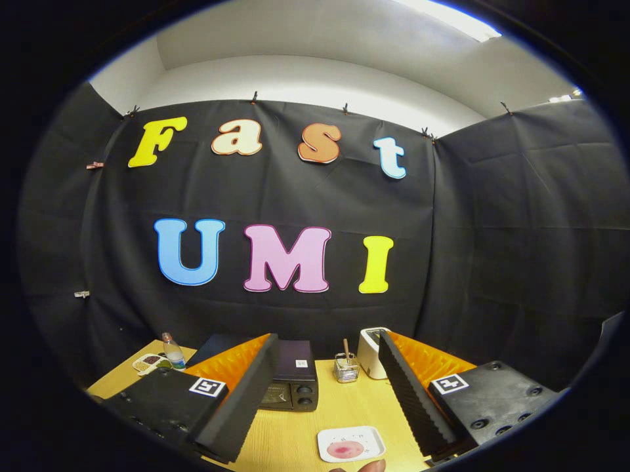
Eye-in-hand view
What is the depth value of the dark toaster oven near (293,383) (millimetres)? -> Roughly 394 millimetres from the viewpoint.
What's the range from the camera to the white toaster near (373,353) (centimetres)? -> The white toaster near (373,353) sits about 62.0 centimetres away.
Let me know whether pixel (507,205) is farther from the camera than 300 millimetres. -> Yes
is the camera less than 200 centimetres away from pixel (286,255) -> Yes
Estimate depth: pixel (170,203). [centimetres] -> Depth: 73.2 centimetres.
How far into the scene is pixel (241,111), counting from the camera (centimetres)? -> The depth is 79.2 centimetres.
